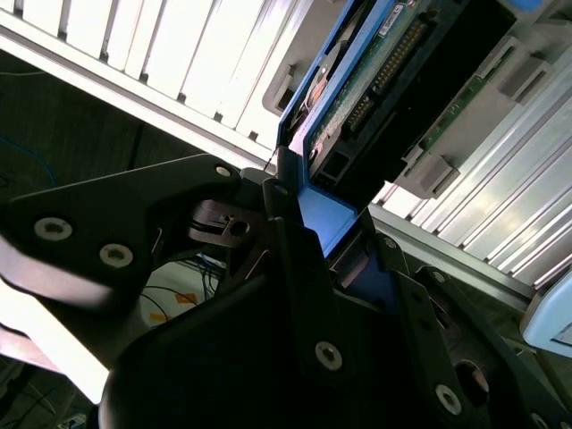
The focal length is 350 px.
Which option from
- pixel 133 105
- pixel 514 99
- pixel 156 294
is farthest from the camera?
pixel 156 294

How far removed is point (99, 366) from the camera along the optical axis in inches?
2.44

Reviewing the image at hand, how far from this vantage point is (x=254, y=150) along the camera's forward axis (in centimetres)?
37.6

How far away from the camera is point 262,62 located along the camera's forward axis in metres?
0.326

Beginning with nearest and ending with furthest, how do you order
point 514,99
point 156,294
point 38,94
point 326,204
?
1. point 326,204
2. point 514,99
3. point 38,94
4. point 156,294

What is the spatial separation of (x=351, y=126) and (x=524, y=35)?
0.909 ft

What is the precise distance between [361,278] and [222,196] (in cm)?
5.1

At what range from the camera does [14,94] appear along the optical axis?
3.971 feet

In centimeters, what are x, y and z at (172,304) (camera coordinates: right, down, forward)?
(-48.2, 39.2, 150.7)

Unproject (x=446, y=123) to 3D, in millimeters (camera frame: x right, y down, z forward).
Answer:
(149, -82, 323)

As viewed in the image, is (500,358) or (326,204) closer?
(500,358)

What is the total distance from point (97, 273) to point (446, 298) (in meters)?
0.095

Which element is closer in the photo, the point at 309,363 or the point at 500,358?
the point at 309,363

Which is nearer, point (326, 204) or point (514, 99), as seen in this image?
point (326, 204)

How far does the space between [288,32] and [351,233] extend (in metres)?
0.244

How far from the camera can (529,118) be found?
13.23 inches

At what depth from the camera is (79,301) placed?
0.066 m

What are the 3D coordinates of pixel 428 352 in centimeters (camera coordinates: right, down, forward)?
(3.1, 3.1, 7.7)

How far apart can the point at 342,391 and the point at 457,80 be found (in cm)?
9.0

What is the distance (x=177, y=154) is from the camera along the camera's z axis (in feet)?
4.212

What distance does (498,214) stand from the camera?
1.290ft

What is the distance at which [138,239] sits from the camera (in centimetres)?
7.4

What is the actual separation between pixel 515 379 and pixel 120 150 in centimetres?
140.2
